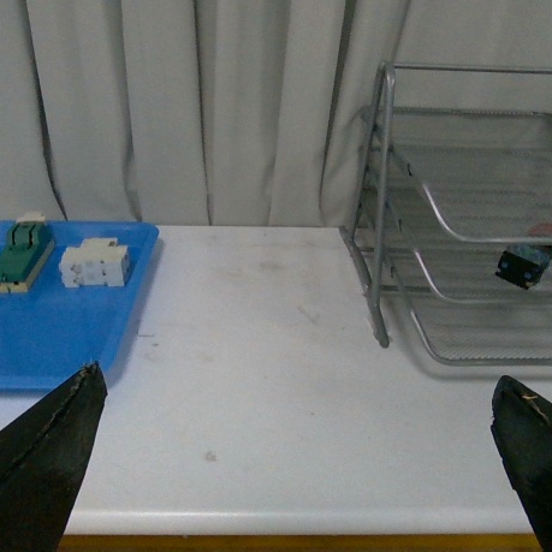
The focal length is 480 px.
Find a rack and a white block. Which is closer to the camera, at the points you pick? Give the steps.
Rack: at (380, 215), depth ≈ 52.6 cm
White block: at (94, 265), depth ≈ 58.4 cm
Compare the depths: 52.6 < 58.4
Closer to the camera: rack
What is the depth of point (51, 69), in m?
0.60
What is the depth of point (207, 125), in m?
0.67
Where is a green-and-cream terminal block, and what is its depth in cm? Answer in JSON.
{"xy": [21, 257], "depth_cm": 60.0}
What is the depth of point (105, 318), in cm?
54.8
